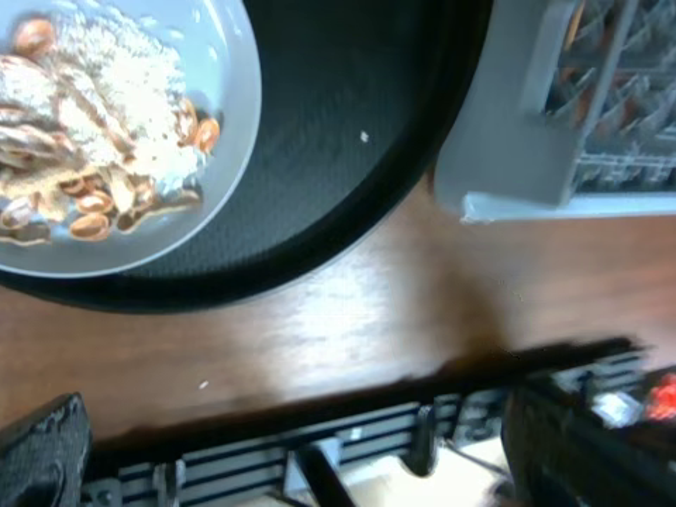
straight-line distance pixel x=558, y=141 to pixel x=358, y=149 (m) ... 0.118
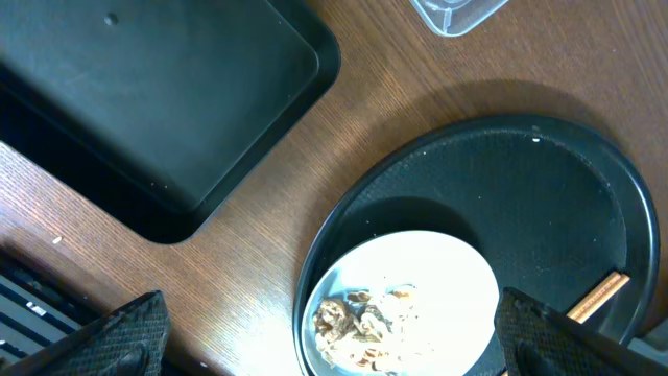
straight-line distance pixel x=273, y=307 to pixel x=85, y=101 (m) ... 0.220
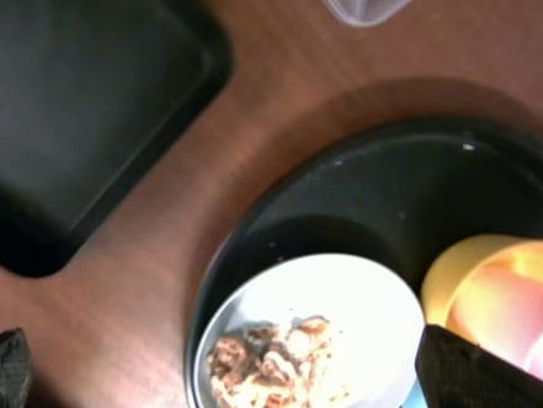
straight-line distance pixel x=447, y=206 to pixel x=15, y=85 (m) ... 0.317
